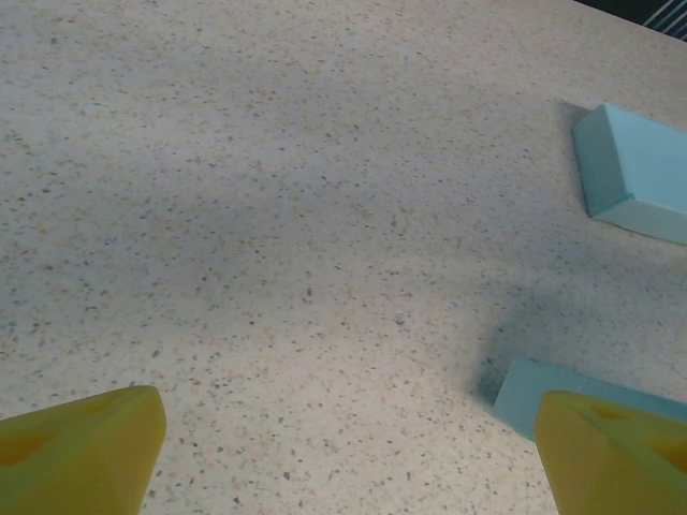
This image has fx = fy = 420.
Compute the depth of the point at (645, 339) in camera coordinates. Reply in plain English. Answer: The point at (645, 339) is at a depth of 351 mm.
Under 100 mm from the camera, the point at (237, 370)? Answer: no
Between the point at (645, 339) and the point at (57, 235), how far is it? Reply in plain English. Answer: From the point at (57, 235) to the point at (645, 339) it is 440 mm.
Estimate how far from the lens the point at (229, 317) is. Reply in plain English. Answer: From the viewpoint of this photo, the point at (229, 317) is 245 mm away.
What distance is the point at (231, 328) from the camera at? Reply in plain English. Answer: The point at (231, 328) is at a depth of 243 mm.
